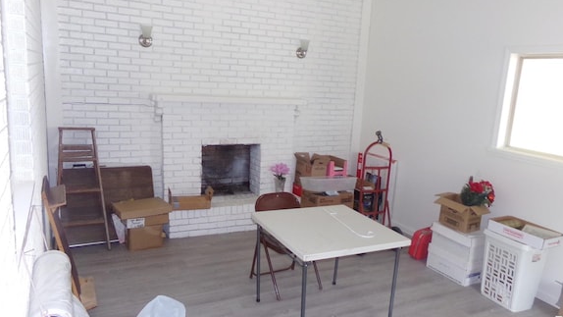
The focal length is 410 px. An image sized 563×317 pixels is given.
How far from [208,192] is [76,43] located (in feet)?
6.99

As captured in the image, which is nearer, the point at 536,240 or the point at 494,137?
the point at 536,240

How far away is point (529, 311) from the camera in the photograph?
3.52 metres

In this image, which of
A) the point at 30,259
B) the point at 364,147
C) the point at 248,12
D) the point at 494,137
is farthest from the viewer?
the point at 364,147

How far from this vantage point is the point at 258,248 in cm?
348

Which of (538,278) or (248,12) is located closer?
(538,278)

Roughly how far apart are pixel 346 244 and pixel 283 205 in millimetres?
1115

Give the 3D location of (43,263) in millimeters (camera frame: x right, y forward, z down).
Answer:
(-852, 1499, 376)

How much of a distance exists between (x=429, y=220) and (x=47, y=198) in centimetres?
395

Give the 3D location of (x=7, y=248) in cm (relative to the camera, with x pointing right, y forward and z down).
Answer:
(-71, 109, 23)

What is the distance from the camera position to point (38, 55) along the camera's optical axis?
11.5 feet

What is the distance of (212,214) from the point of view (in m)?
4.98

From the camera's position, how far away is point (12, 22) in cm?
195

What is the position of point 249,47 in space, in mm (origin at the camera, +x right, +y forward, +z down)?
(-395, 5120, -1378)

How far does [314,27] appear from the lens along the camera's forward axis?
5.45 metres

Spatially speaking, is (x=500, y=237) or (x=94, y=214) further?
(x=94, y=214)

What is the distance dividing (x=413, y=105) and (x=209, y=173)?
8.94 ft

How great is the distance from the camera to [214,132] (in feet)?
16.4

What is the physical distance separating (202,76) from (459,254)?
3.43m

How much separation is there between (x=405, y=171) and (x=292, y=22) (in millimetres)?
2394

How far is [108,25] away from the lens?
4.42 m

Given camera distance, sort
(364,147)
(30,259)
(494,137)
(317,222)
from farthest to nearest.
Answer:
(364,147) > (494,137) > (317,222) > (30,259)

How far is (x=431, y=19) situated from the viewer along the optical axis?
15.4 feet
